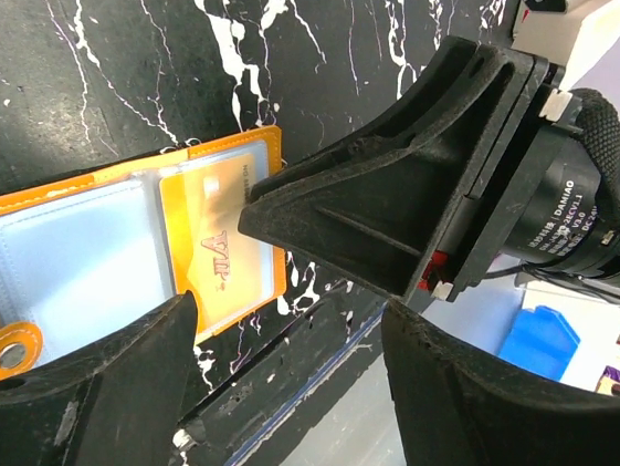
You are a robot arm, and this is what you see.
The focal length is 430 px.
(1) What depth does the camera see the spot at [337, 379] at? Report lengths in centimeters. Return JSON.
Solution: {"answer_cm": 37.3}
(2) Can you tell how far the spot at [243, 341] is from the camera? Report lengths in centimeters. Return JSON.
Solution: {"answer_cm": 26.4}
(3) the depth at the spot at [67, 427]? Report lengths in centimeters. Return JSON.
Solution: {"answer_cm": 6.2}
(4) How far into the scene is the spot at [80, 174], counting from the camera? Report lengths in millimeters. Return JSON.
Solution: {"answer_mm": 161}
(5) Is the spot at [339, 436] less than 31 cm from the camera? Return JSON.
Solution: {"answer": false}
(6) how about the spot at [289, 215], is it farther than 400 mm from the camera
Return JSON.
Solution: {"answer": false}
